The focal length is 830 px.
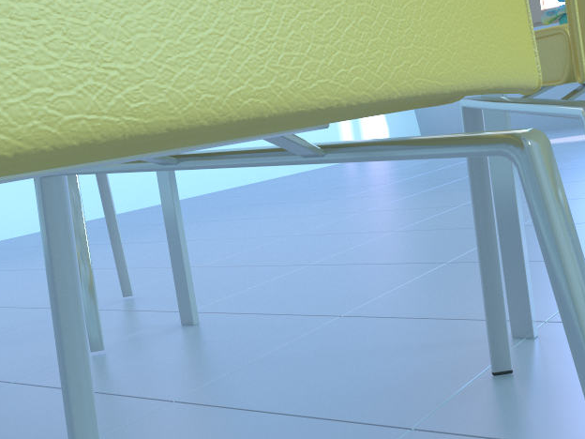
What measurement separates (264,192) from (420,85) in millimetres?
3825

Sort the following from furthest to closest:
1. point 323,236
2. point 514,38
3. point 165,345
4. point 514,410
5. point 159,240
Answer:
1. point 159,240
2. point 323,236
3. point 165,345
4. point 514,410
5. point 514,38

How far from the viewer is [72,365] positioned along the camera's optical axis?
0.63 m

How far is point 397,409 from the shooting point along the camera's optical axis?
926mm

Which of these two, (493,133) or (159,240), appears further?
(159,240)

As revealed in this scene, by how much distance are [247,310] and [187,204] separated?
8.50 feet

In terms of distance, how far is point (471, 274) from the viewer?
1.54 metres

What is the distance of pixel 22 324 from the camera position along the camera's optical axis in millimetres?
1744

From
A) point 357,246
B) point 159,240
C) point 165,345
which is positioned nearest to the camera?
point 165,345

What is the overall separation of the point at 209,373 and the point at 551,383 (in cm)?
48

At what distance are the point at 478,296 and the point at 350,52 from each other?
120 centimetres

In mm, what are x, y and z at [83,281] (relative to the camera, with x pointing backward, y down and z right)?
(-1385, 102, -341)

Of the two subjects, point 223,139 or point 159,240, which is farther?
point 159,240

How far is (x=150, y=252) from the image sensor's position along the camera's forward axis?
2.53 meters

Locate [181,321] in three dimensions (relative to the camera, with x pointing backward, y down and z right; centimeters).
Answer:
(-150, 18, -20)

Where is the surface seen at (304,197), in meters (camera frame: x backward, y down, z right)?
(-3.53, -0.09, 0.05)

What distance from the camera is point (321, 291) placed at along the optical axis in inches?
63.2

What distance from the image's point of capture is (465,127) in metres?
0.92

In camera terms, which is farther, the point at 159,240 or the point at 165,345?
the point at 159,240

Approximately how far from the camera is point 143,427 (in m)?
1.00

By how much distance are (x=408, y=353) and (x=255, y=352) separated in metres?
0.25

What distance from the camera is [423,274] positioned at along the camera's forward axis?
1.61 metres

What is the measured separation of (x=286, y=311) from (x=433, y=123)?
4.88 metres
